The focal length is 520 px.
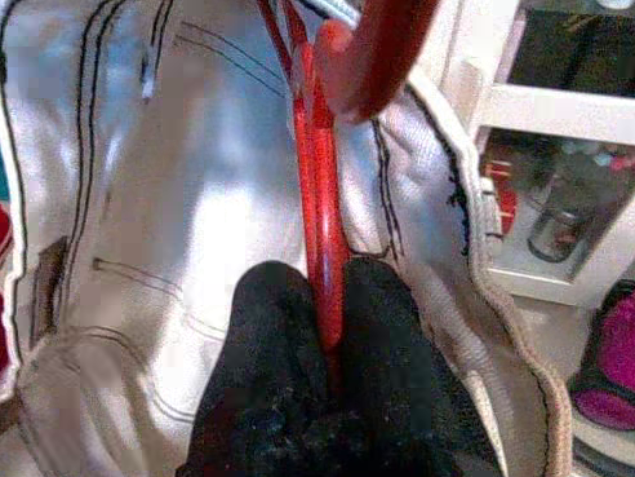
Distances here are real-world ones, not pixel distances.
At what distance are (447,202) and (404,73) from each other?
0.038 m

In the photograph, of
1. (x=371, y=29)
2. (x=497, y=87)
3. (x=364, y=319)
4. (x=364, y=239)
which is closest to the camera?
(x=371, y=29)

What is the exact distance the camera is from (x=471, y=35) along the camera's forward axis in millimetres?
609

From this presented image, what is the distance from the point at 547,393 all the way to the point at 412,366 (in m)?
0.030

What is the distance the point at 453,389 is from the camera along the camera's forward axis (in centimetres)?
6.7

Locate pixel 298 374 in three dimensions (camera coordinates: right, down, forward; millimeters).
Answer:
(-2, 16, 64)

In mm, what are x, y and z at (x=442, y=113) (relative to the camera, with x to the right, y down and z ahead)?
(19, -20, 83)

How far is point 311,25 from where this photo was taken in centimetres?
7.9

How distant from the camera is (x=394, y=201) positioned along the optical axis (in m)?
0.101

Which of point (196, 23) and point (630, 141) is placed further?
point (630, 141)

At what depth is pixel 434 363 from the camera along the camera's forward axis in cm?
6.9

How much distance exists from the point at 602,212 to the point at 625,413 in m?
0.311

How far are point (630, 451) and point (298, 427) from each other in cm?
98.7

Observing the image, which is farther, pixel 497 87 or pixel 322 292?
pixel 497 87

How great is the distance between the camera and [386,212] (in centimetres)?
10.4

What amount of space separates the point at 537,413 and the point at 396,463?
0.122ft

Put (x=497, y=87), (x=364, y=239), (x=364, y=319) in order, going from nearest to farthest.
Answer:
1. (x=364, y=319)
2. (x=364, y=239)
3. (x=497, y=87)

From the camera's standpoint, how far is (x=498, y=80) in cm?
66.7

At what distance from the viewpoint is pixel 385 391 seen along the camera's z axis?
0.212ft

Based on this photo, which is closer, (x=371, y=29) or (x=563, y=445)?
(x=371, y=29)

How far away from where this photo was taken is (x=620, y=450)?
2.804 feet

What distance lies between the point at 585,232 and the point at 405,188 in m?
0.893

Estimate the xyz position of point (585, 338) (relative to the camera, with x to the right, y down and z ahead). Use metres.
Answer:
(0.476, 0.177, 0.958)
